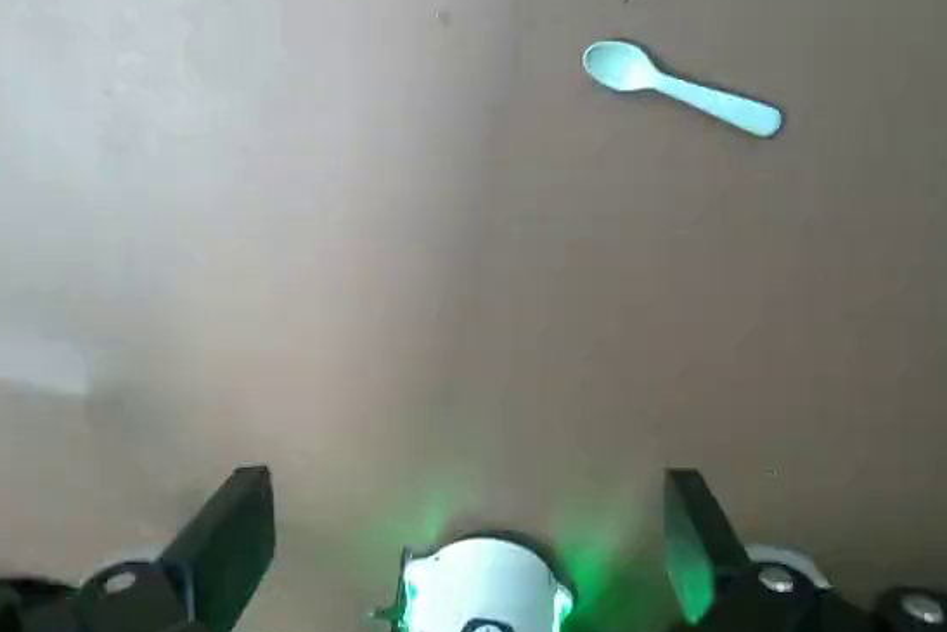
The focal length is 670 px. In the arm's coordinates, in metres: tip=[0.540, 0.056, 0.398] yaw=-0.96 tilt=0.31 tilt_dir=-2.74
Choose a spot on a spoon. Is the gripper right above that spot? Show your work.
Spoon: at (682, 94)
Spot straight below the gripper: (535, 105)
Error right in the image ≈ 0.111 m
Error up in the image ≈ 0.010 m
Image right, in the arm's axes = (cos(yaw), sin(yaw)) = (cos(-0.96), sin(-0.96)) = (0.574, -0.819)
Image up, in the arm's axes = (-sin(yaw), cos(yaw)) = (0.819, 0.574)
Move = error right × image right + error up × image up = 0.111 × (0.574, -0.819) + 0.010 × (0.819, 0.574) = (0.072, -0.085) m
Target = tip + move = (0.540, 0.056) + (0.072, -0.085) = (0.612, -0.029) m
Distance to move = √(0.072² + (-0.085)²) = 0.111 m
Lined up (within 0.02 m)? 0.111 ≥ 0.02, so no
